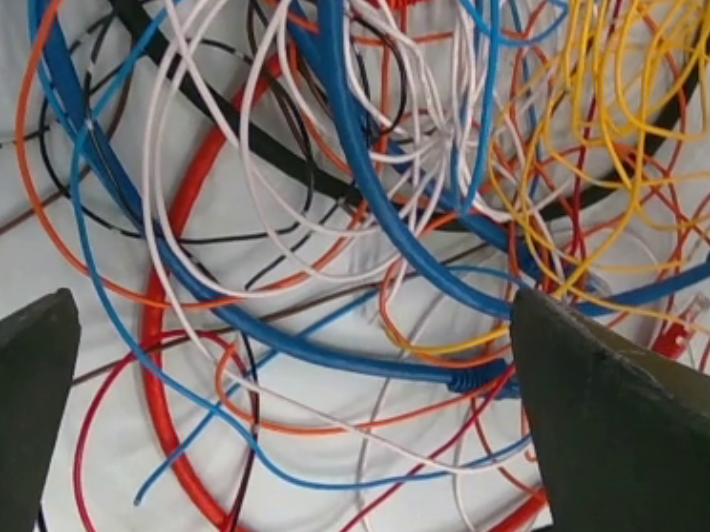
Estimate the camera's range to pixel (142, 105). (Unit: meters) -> 0.201
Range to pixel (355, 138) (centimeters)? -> 19.0
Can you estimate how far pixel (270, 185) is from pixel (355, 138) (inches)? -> 1.5
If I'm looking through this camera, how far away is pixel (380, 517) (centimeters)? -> 28.1
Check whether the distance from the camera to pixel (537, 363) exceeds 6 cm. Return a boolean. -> true
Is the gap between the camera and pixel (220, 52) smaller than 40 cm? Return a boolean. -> true
